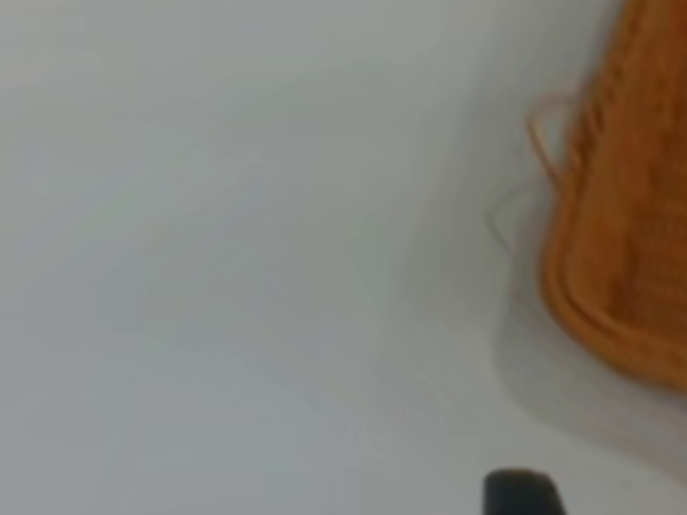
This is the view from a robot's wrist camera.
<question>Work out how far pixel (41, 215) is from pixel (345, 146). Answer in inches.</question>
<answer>6.1</answer>
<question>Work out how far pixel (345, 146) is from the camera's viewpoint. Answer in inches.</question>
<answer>23.7</answer>
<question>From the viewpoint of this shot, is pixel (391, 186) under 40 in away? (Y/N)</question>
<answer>Y</answer>
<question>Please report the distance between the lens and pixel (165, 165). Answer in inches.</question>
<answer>23.6</answer>
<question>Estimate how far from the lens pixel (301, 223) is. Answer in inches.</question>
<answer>22.9</answer>
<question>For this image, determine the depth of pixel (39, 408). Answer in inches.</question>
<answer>21.3</answer>
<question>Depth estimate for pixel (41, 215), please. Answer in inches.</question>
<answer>23.2</answer>
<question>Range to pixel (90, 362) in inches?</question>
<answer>21.7</answer>
